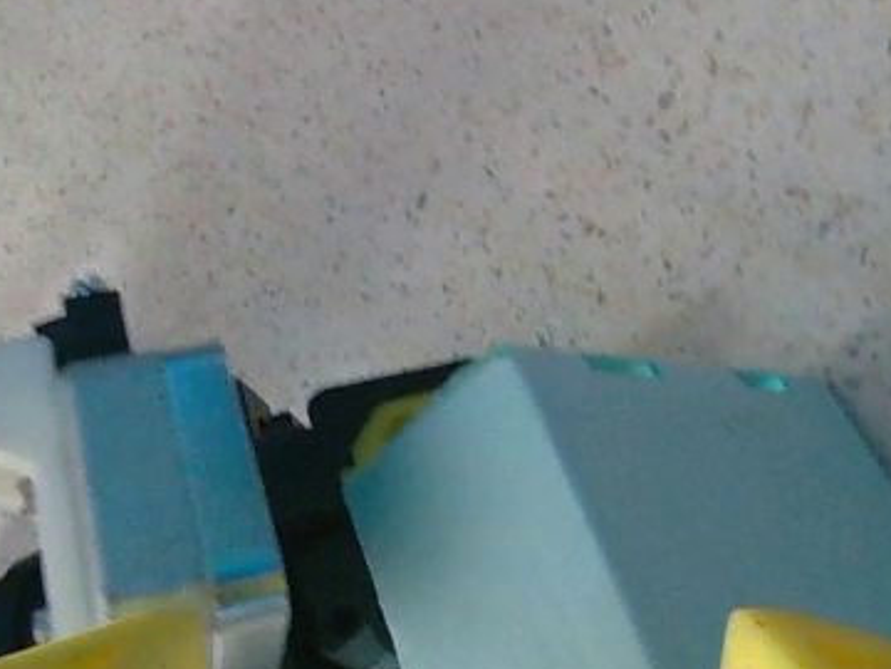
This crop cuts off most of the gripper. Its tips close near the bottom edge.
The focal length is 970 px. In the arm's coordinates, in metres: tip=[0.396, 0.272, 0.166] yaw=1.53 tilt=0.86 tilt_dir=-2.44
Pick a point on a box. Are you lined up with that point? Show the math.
Box: pixel (639, 610)
Where the gripper would land, going straight down: (760, 564)
Error right in the image: about -0.005 m
Error up in the image: about -0.002 m
Image right, in the arm's axes = (cos(yaw), sin(yaw)) = (cos(1.53), sin(1.53)) = (0.041, 0.999)
Image up, in the arm's axes = (-sin(yaw), cos(yaw)) = (-0.999, 0.041)
Move = error right * image right + error up * image up = -0.005 * (0.041, 0.999) + (-0.002) * (-0.999, 0.041) = (0.002, -0.005) m
New position = tip + move = (0.396, 0.272) + (0.002, -0.005) = (0.398, 0.267) m
Length of the move = sqrt(0.002^2 + (-0.005)^2) = 0.005 m
Lined up (within 0.02 m)? 0.005 < 0.02, so yes
